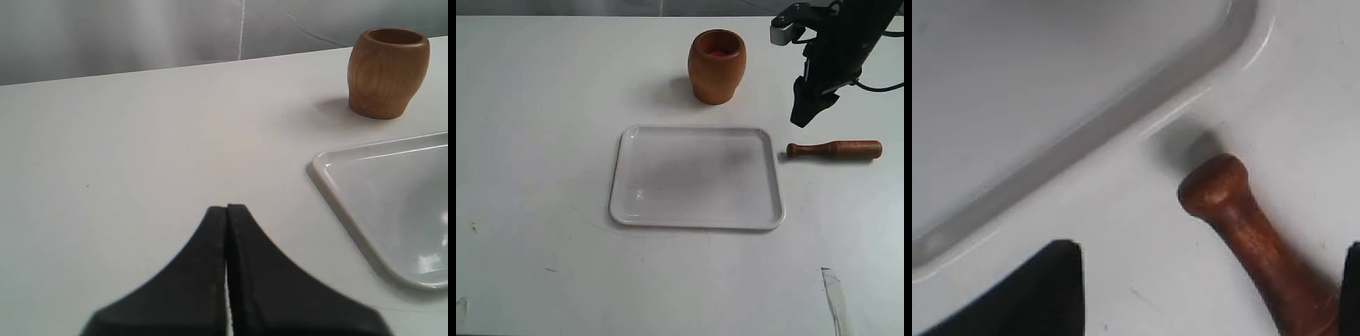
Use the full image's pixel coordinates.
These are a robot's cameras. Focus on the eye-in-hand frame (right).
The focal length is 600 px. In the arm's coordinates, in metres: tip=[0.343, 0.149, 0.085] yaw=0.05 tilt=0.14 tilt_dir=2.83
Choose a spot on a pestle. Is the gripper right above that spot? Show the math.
Pestle: at (1267, 256)
Going straight down, the gripper lands at: (1240, 177)
Error right in the image ≈ 0.011 m
Error up in the image ≈ -0.026 m
Image right, in the arm's axes = (cos(yaw), sin(yaw)) = (cos(0.05), sin(0.05)) = (0.999, 0.050)
Image up, in the arm's axes = (-sin(yaw), cos(yaw)) = (-0.050, 0.999)
Move = error right * image right + error up * image up = 0.011 * (0.999, 0.050) + (-0.026) * (-0.050, 0.999) = (0.012, -0.025) m
New position = tip + move = (0.343, 0.149) + (0.012, -0.025) = (0.355, 0.124) m
Distance to move = sqrt(0.012^2 + (-0.025)^2) = 0.028 m
Lined up (within 0.02 m)? 0.028 >= 0.02, so no
